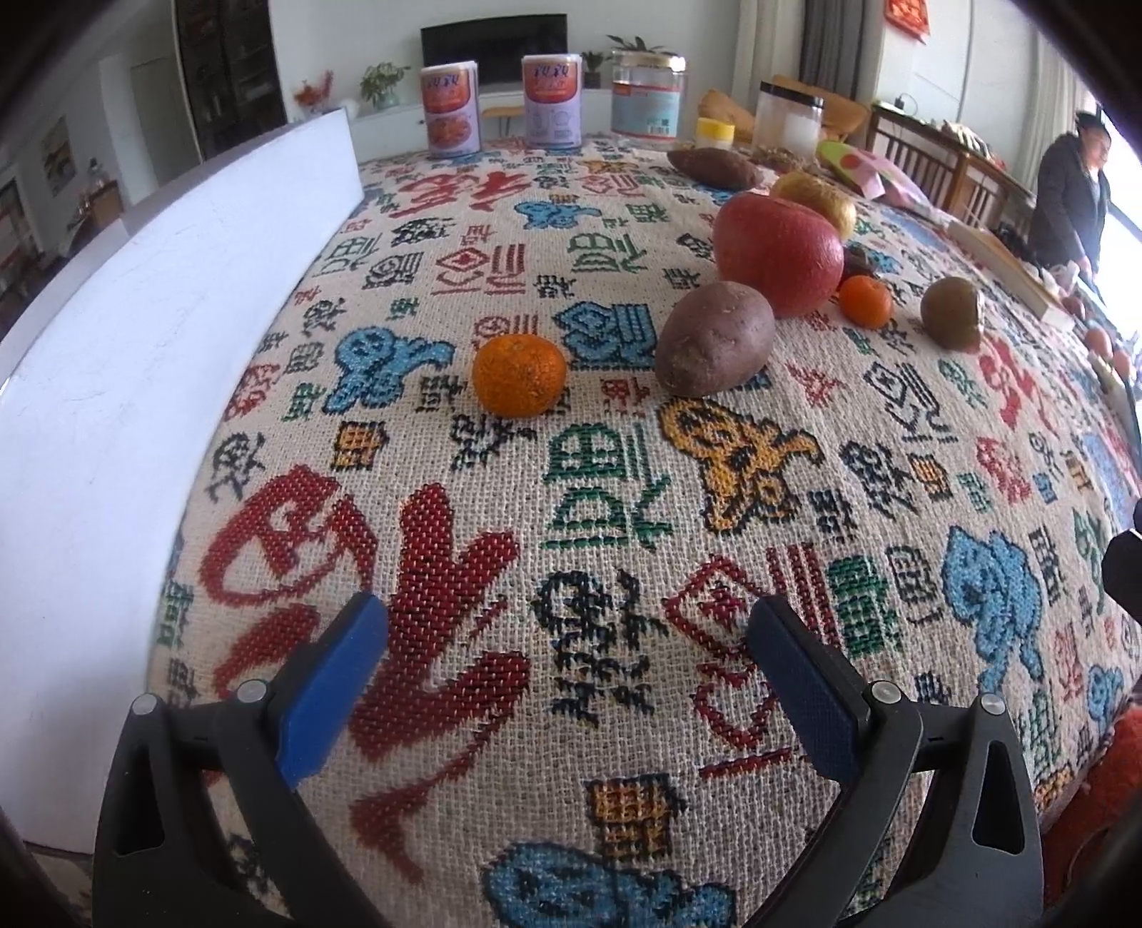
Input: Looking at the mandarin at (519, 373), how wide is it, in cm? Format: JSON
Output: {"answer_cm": 3.3}
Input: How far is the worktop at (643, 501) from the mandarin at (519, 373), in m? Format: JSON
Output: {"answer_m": 0.056}
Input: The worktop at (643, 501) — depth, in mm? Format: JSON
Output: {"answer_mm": 134}
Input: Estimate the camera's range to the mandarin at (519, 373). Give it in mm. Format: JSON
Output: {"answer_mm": 139}
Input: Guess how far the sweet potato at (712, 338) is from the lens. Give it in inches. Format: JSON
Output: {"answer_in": 5.2}
